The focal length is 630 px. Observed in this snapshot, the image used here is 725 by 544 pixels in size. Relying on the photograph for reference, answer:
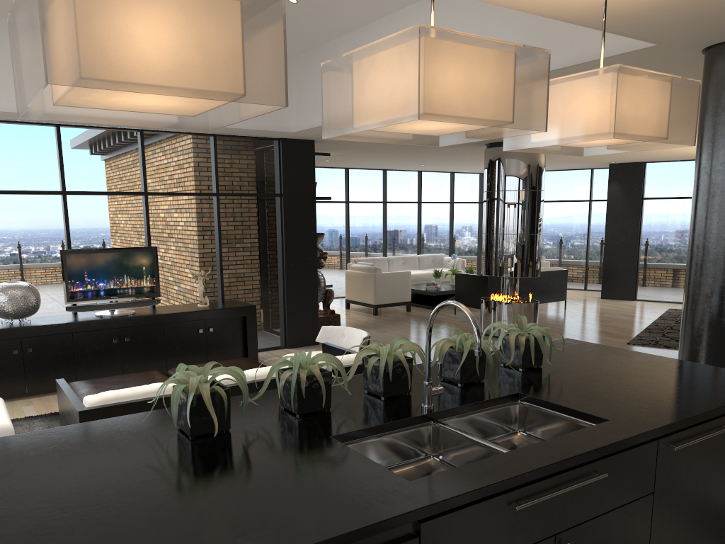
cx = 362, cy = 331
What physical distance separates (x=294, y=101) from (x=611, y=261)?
8.16 m

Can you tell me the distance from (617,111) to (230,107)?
4.52ft

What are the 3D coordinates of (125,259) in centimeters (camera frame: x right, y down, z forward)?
(-255, -78, 672)

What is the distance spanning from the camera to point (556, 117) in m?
2.46

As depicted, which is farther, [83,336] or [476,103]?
[83,336]

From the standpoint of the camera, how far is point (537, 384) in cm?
263

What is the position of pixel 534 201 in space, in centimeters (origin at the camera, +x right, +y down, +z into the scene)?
(235, -178, 851)

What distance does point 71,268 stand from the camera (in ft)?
21.1

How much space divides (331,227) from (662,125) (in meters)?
11.0

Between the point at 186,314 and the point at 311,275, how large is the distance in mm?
2094

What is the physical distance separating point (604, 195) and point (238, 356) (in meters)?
10.0

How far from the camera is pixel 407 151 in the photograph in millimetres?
9749

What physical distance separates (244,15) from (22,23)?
51cm

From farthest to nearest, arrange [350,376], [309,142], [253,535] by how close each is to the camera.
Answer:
[309,142] → [350,376] → [253,535]

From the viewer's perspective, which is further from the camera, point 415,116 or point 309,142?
point 309,142

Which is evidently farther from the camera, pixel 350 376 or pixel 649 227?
pixel 649 227

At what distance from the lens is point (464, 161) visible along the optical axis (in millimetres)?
11702

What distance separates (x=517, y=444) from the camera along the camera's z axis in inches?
97.1

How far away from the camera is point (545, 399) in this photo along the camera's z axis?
95.2 inches

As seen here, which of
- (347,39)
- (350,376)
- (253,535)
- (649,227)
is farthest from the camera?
(649,227)

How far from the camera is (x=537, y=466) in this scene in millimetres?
1785

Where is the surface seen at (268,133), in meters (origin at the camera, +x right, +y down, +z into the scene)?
(-1.12, -2.38, 7.49)

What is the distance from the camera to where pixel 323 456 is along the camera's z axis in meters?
1.87
